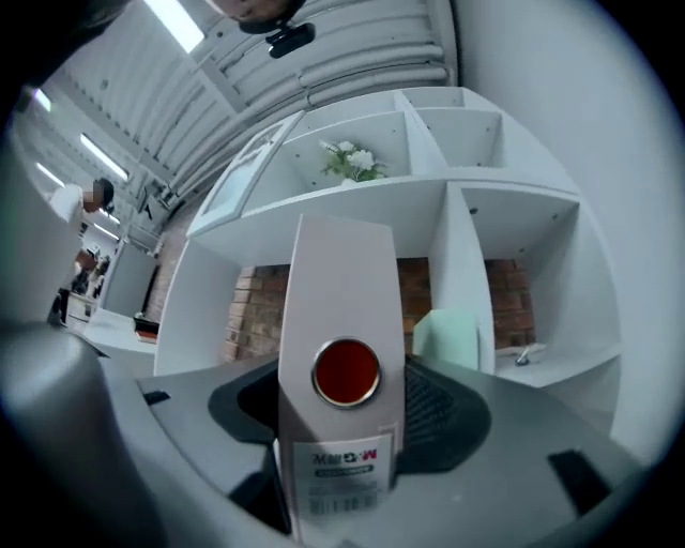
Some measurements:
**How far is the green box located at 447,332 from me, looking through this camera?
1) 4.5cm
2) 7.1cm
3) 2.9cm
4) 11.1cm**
4

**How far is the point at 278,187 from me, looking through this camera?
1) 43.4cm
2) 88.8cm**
1

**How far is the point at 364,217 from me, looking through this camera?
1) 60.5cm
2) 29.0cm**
2

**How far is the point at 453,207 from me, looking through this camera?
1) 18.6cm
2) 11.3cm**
1

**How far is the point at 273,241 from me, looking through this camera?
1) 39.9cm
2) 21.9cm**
1

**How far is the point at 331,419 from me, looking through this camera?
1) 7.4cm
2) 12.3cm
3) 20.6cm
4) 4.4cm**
1

